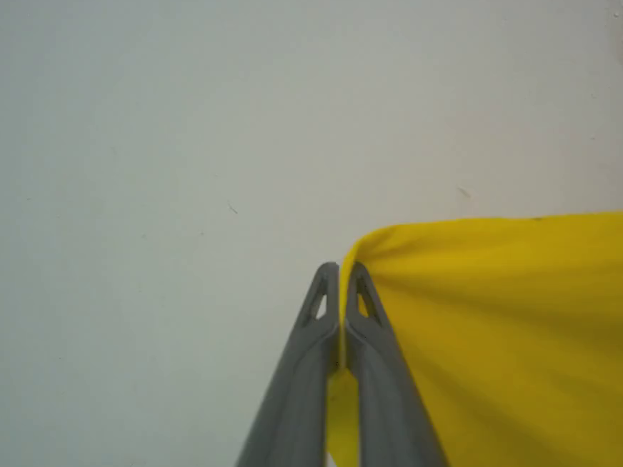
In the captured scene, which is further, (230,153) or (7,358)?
(7,358)

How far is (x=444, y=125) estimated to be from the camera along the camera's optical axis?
286 millimetres

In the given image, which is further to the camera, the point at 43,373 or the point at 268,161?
the point at 43,373

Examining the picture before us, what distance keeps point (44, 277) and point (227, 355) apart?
0.171 m

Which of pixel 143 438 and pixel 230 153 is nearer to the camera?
pixel 230 153

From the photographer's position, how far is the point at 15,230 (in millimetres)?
325

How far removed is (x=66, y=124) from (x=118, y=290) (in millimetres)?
146

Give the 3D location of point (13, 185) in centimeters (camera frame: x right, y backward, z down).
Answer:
(-25.7, -32.4, -4.2)

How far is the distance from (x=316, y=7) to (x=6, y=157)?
0.981ft

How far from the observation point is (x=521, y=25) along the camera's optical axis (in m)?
0.272

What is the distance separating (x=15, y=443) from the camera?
0.359 meters

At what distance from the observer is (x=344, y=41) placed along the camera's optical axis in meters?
0.282

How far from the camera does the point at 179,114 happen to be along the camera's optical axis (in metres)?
0.296

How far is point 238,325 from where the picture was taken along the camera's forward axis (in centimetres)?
31.3

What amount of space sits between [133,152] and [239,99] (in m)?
0.098

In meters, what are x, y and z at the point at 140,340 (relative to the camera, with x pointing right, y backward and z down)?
(-0.148, -0.324, 0.093)

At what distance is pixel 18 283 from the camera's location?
0.330m

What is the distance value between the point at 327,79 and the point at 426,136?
95 millimetres

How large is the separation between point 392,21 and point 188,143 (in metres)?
0.196

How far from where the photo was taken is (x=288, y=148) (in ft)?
0.966

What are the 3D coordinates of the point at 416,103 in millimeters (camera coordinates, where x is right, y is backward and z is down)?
(87, -285, -109)
